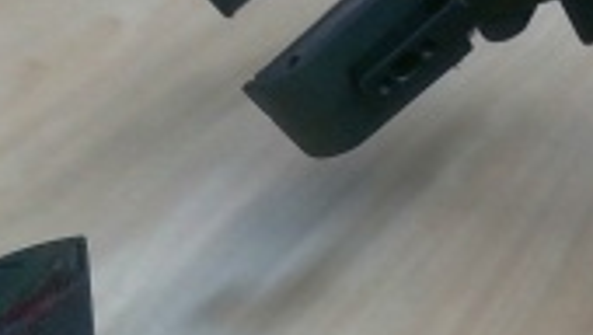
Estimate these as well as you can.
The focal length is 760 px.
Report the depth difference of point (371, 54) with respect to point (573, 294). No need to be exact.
-11 centimeters
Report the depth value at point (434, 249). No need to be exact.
26 centimeters
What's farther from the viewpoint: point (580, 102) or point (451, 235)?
point (580, 102)
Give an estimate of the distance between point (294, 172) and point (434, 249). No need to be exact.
6 centimeters
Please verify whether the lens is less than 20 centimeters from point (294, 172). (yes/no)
no
